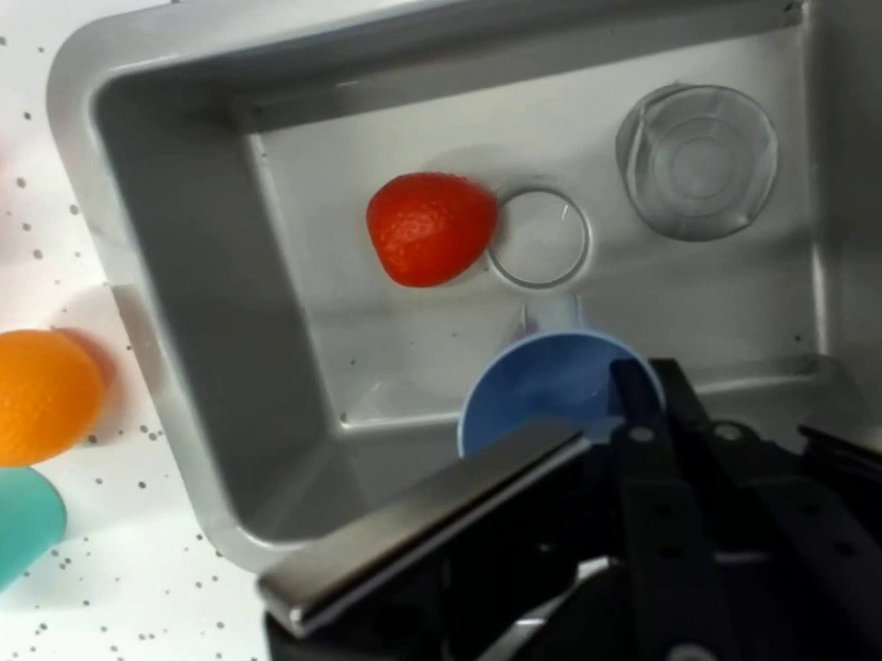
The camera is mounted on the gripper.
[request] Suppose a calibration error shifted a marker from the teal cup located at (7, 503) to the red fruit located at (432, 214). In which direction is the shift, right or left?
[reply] right
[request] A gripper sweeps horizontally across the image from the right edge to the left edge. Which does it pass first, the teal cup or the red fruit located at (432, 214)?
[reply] the red fruit
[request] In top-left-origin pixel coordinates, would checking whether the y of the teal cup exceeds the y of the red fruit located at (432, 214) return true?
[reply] yes
